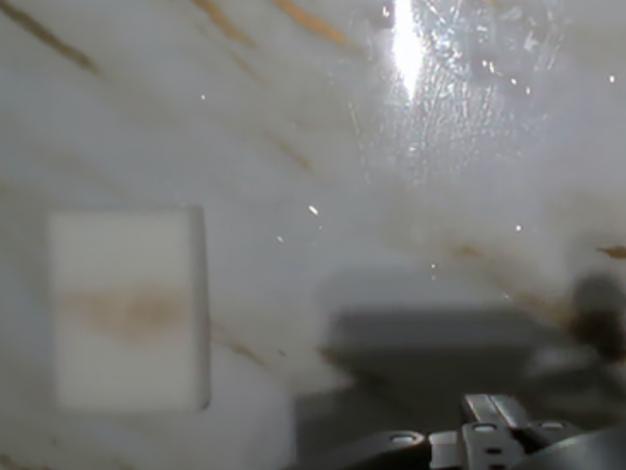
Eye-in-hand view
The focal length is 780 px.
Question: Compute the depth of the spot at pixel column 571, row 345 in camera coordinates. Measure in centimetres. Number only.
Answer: 37.9

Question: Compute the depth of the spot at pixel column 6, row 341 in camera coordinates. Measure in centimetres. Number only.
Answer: 40.7

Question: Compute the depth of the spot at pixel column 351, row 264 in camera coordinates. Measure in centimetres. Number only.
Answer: 38.6

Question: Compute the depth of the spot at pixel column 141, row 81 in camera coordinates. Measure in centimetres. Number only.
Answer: 38.9

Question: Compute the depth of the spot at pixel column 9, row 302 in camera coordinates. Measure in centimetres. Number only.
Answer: 40.5

